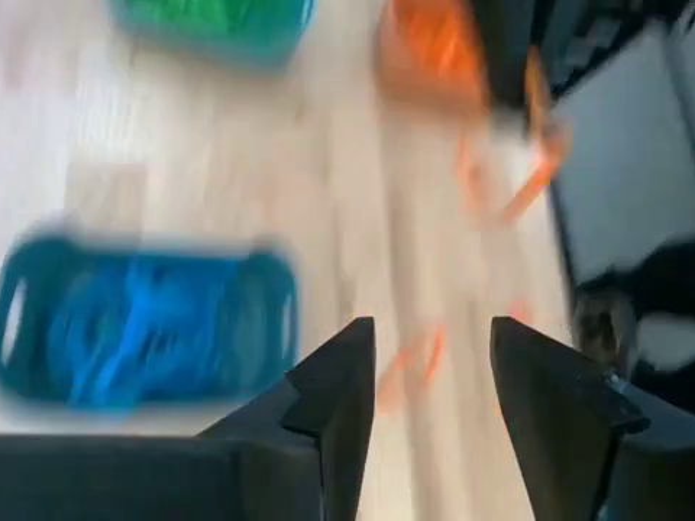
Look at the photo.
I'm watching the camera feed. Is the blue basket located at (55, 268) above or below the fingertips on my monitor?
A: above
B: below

A

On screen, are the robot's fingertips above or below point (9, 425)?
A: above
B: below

A

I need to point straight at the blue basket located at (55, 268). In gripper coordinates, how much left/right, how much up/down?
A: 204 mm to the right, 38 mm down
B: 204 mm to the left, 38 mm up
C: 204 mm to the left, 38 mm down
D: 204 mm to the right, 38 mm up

C

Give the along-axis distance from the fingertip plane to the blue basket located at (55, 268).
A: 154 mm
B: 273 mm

A

